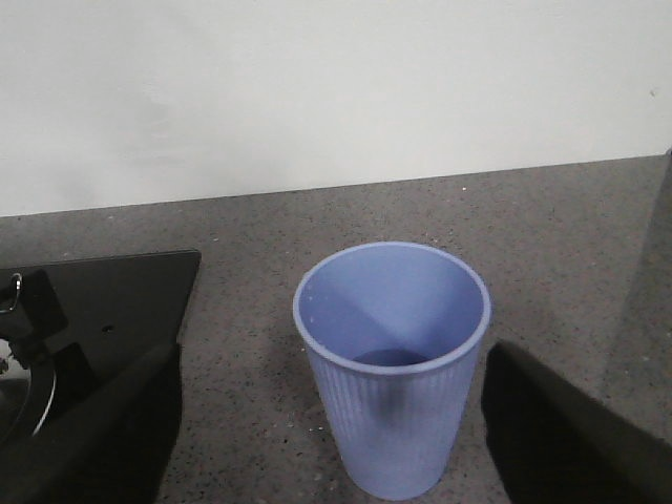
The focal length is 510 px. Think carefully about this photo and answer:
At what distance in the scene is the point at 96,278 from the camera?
414mm

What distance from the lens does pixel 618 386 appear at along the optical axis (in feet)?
0.979

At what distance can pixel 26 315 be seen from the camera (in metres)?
0.324

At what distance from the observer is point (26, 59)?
43.3cm

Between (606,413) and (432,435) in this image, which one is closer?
(606,413)

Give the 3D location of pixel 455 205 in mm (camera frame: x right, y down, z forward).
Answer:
(107, -33, 477)

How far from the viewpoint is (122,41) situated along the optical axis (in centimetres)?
43.4

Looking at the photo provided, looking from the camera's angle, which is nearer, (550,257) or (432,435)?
(432,435)

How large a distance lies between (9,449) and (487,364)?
88 mm

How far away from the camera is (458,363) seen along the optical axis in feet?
0.627

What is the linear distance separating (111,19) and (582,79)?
0.420 meters

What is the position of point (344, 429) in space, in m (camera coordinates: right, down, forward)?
(0.002, 0.082, 0.225)

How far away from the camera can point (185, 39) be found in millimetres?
439

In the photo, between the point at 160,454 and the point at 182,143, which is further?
the point at 182,143

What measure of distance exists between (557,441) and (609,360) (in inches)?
10.54

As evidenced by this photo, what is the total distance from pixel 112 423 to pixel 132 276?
35.8 centimetres

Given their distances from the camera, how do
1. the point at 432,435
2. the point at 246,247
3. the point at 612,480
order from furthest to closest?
the point at 246,247
the point at 432,435
the point at 612,480

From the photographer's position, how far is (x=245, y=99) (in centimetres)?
47.2

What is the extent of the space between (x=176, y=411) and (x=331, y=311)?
143 mm

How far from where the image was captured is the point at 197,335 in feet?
1.174

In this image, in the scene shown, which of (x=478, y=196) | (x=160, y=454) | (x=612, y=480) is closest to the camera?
(x=612, y=480)

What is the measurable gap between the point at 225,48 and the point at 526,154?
1.016ft

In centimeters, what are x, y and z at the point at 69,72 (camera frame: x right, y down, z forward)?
(-23.1, -14.3, 44.3)
